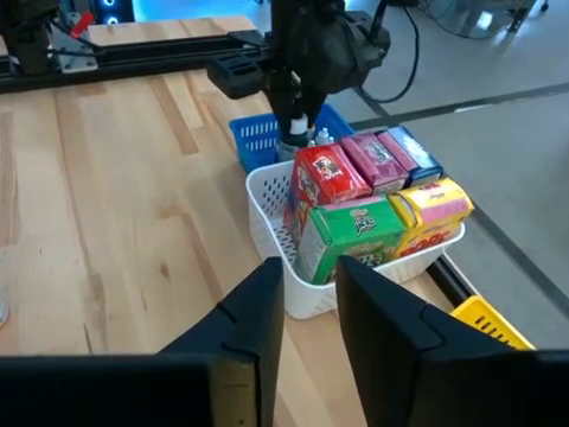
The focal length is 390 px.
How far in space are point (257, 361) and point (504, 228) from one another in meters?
1.900

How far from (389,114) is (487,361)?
7.289ft

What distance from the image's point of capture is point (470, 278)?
1.492 meters

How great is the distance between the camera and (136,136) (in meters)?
0.529

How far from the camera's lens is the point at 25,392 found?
0.118 feet

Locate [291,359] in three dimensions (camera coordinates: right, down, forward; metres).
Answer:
(0.006, 0.138, 0.364)

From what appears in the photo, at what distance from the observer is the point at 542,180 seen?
1940 mm

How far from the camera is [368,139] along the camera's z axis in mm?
387

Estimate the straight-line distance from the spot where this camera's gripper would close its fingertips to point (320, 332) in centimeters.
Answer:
29.5

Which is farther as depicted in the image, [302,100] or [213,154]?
[213,154]

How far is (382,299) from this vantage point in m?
0.078

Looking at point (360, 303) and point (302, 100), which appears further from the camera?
point (302, 100)

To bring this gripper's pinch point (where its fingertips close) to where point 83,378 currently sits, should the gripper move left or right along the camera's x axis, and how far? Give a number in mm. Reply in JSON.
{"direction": "left", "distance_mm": 28}

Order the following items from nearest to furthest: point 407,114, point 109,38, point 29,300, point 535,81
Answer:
point 29,300 < point 109,38 < point 407,114 < point 535,81

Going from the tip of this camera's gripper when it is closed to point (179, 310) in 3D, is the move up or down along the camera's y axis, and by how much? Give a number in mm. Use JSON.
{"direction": "down", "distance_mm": 77}

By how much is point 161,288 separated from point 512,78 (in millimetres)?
2920

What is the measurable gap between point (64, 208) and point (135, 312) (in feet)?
0.530

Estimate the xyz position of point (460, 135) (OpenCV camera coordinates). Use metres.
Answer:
(0.952, -0.420, 2.093)

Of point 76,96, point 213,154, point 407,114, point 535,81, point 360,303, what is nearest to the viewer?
point 360,303

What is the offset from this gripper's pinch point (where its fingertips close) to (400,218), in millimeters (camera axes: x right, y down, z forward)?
(88, -14, 218)

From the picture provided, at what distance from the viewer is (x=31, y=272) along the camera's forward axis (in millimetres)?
382

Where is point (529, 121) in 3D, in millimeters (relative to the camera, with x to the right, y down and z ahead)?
(1448, -543, 2281)

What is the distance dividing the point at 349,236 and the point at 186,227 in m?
0.214

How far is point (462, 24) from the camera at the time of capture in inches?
114.40

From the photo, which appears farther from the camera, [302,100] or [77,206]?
[77,206]

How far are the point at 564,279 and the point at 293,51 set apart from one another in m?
1.702

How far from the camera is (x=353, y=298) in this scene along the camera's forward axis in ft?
0.289
